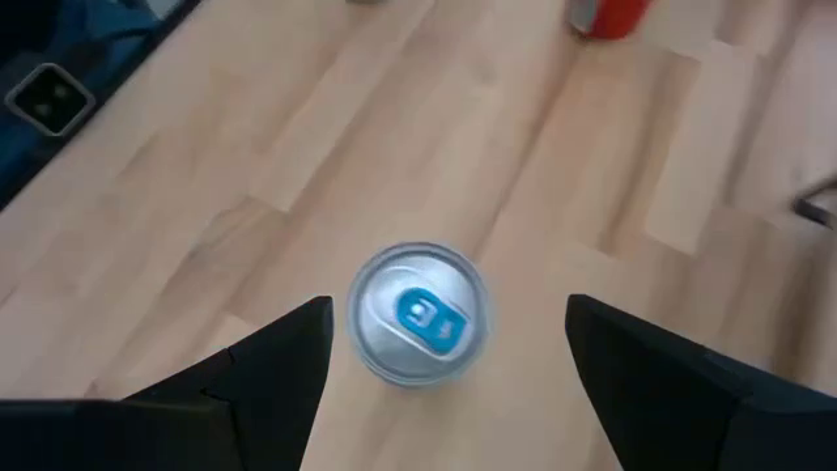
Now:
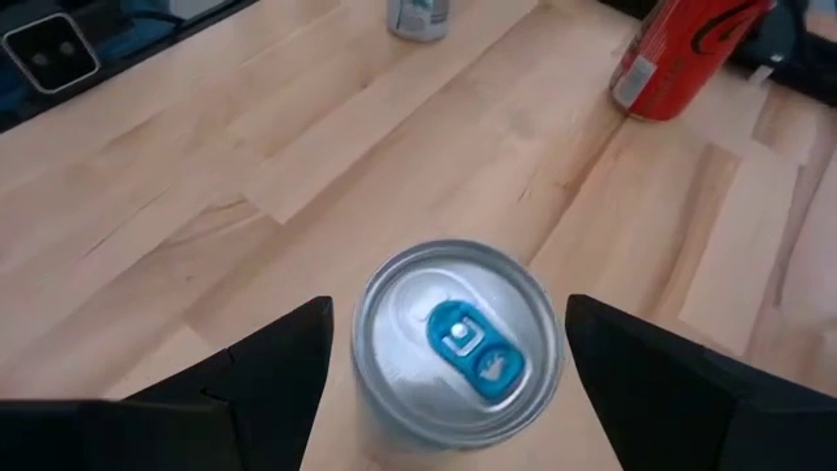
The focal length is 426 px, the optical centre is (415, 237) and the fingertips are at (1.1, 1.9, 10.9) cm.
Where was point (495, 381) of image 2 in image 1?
[446, 339]
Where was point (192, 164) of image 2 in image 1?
[198, 174]
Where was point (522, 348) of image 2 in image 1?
[464, 313]
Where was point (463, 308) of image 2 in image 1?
[419, 292]
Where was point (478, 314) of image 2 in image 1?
[430, 294]
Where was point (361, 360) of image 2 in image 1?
[355, 336]
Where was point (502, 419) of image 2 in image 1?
[453, 363]
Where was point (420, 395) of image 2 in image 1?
[395, 357]
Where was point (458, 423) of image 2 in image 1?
[423, 371]
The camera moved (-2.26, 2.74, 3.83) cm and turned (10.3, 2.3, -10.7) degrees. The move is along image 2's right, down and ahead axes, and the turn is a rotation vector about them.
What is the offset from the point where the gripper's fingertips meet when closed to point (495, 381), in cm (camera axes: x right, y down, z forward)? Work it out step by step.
Same point in image 1: (446, 339)
Lens distortion: small
With the camera's turn undone = (446, 339) rotated by (-10.3, -2.3, 10.7) degrees = (402, 427)
Shift in x = 402 - 495 = -93 px
Pixels from centre = 402 - 415 = -13 px
Depth = (focal length · move right - pixels from centre · move ahead) / shift = (426 · (-2.26) - (-13) · 3.83) / (-93) = (-962.76 - (-49.79)) / (-93) = -912.97 / (-93) = 9.8 cm
Right of the camera = (x - centre x) · depth / focal length = (495 - 415) · 9.8 / 426 = 1.8 cm
Down from the camera = (y - centre y) · depth / focal length = (381 - 237) · 9.8 / 426 = 3.3 cm
From the fingertips = (right, down, depth) - fingertips = (1.8, 3.3, 9.8) - (1.1, 1.9, 10.9) = (0.7, 1.4, -1.1) cm
Is that point where the fingertips would close? yes
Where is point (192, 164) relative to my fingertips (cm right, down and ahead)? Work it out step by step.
Same point in image 1: (198, 174)
Lens distortion: small
With the camera's turn undone = (198, 174) rotated by (-10.3, -2.3, 10.7) degrees = (189, 209)
Shift in y = 209 - 164 = 45 px
Pixels from centre = 209 - 237 = -28 px
Depth = (focal length · move down - pixels from centre · move ahead) / shift = (426 · 2.74 - (-28) · 3.83) / 45 = (1167.24 - (-107.24)) / 45 = 1274.48 / 45 = 28.3 cm
Right of the camera = (x - centre x) · depth / focal length = (192 - 415) · 28.3 / 426 = -14.8 cm
Down from the camera = (y - centre y) · depth / focal length = (164 - 237) · 28.3 / 426 = -4.8 cm
From the fingertips = (right, down, depth) - fingertips = (-14.8, -4.8, 28.3) - (1.1, 1.9, 10.9) = (-15.9, -6.7, 17.4) cm
Is that point where the fingertips would close? no
